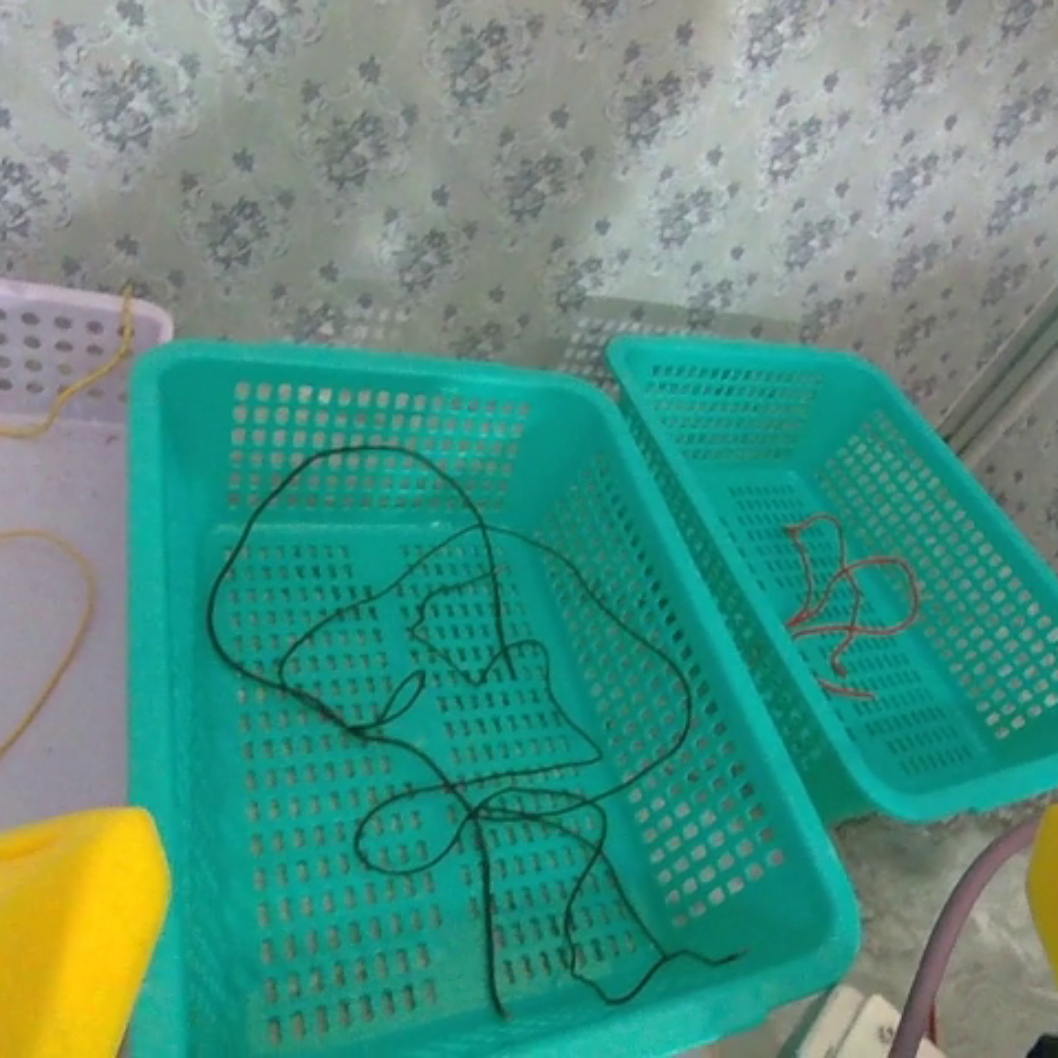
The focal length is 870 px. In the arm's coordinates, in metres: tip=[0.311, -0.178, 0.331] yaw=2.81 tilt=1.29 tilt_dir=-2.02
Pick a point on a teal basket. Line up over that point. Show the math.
Teal basket: at (298, 948)
Going straight down, the gripper lands: below the image
Offset right in the image ≈ -0.010 m
Offset up in the image ≈ 0.098 m
Image right, in the arm's axes = (cos(yaw), sin(yaw)) = (cos(2.81), sin(2.81)) = (-0.946, 0.326)
Image up, in the arm's axes = (-sin(yaw), cos(yaw)) = (-0.326, -0.946)
Move = offset right × image right + offset up × image up = -0.010 × (-0.946, 0.326) + 0.098 × (-0.326, -0.946) = (-0.022, -0.096) m
New position = tip + move = (0.311, -0.178) + (-0.022, -0.096) = (0.289, -0.274) m
Length of the move = √((-0.022)² + (-0.096)²) = 0.098 m
Lined up before moving (within 0.02 m)? 0.098 ≥ 0.02, so no
